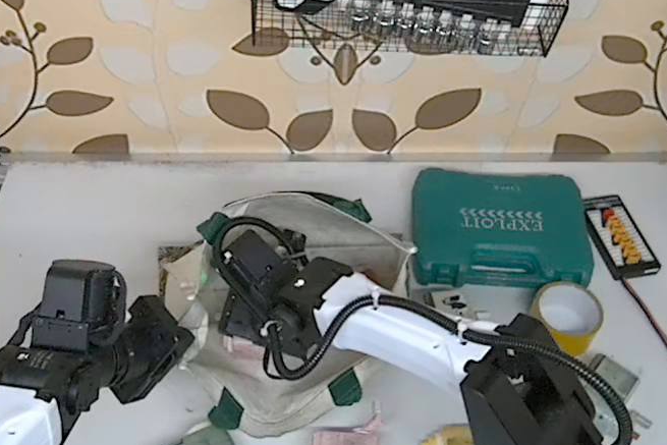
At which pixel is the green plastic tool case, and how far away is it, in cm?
(479, 229), 106.7 cm
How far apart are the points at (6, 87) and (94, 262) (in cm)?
59.3
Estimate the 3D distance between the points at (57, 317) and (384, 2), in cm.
52.3
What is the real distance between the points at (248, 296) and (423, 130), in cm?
56.2
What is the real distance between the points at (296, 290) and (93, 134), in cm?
63.0
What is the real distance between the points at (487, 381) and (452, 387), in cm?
2.9
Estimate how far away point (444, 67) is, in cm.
112.6
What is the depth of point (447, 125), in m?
1.214
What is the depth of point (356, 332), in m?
0.683
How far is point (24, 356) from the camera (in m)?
0.603
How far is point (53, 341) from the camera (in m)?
0.646
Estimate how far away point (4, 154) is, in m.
1.259
